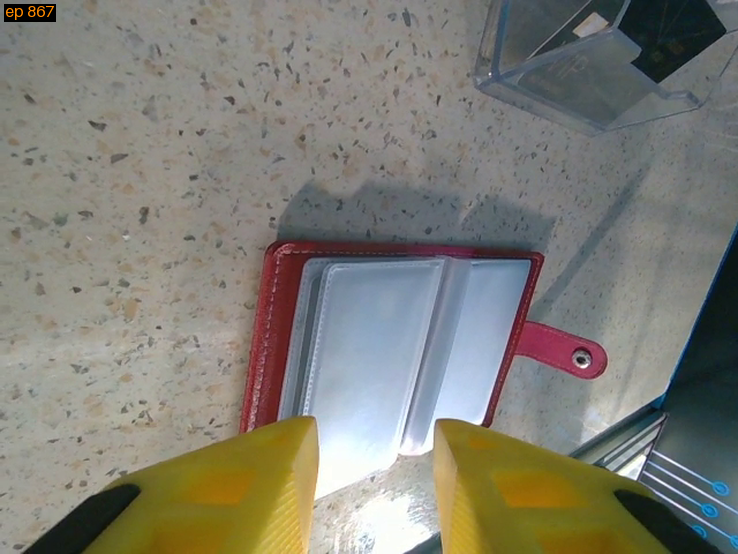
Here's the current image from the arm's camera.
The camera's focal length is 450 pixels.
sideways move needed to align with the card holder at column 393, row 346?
Right by 6 millimeters.
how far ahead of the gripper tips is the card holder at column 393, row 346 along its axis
73 millimeters.
